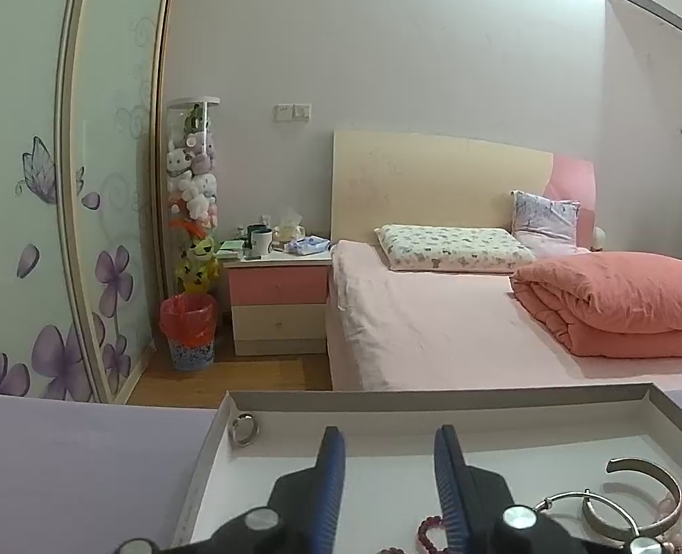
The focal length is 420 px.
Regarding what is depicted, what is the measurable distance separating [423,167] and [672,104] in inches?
74.62

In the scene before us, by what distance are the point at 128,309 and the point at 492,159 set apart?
186.3cm

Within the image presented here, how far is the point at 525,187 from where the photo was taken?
80.96 inches

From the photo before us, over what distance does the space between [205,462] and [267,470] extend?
0.047m

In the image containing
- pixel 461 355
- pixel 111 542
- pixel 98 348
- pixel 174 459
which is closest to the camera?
pixel 111 542

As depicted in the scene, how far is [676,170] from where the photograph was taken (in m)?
2.141

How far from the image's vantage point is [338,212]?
2031mm

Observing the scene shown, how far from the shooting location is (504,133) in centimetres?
204.6

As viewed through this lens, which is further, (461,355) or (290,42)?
(290,42)

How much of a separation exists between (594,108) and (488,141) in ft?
2.478

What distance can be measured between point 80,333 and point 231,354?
2.627 ft

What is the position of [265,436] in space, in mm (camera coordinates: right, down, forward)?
(-51, 101, 258)

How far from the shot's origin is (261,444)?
255 millimetres

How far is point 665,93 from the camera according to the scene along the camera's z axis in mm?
1991

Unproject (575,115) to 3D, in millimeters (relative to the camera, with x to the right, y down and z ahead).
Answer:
(1297, -981, 2029)

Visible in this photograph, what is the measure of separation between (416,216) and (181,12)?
5.419 ft

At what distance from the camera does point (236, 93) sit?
1907mm

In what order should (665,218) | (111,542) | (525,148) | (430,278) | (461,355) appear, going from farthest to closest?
(665,218)
(525,148)
(430,278)
(461,355)
(111,542)

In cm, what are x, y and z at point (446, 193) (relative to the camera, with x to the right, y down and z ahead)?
(51.7, -42.6, 204.1)

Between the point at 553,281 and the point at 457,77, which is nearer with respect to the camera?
the point at 553,281

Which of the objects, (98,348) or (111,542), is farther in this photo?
(98,348)

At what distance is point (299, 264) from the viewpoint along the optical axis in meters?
1.787

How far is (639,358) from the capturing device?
1004 mm
